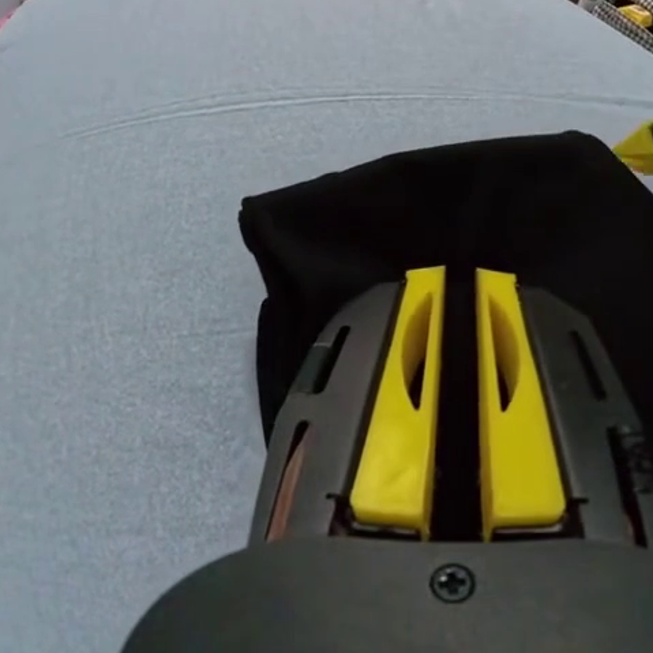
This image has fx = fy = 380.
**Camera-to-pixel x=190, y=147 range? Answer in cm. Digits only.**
24.1

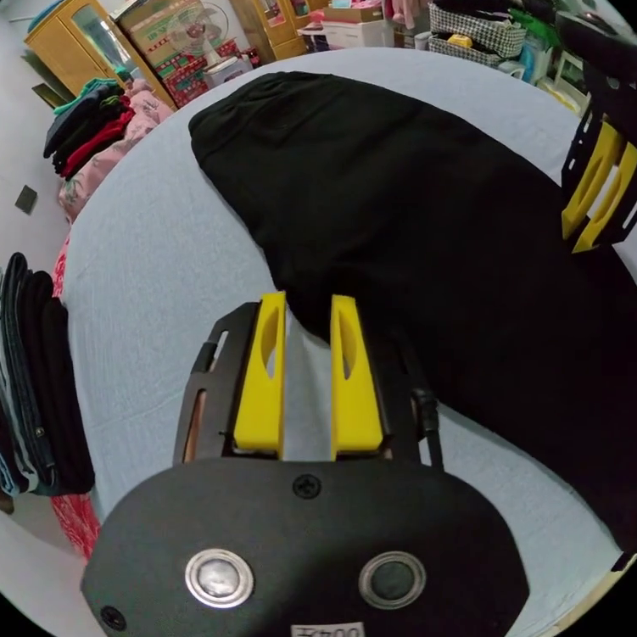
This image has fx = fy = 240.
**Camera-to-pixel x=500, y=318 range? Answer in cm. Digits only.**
13.7

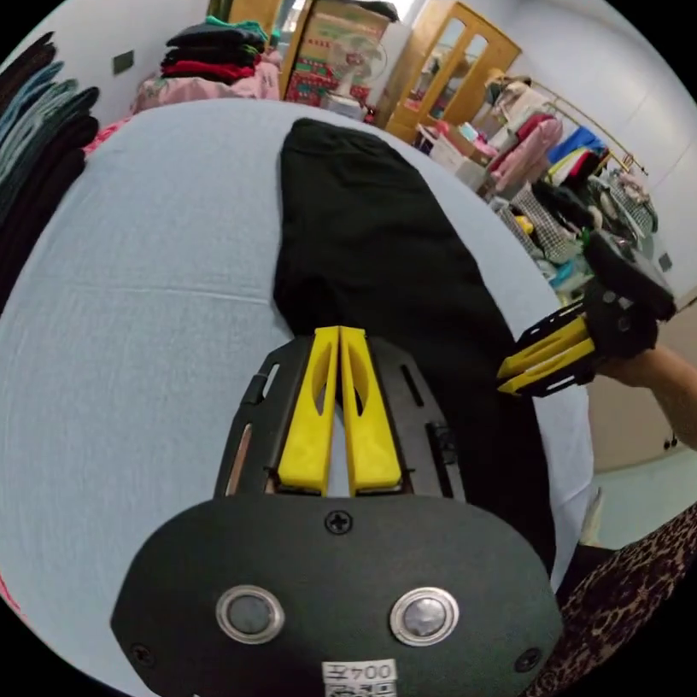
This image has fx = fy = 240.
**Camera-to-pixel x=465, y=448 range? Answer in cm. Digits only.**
19.8

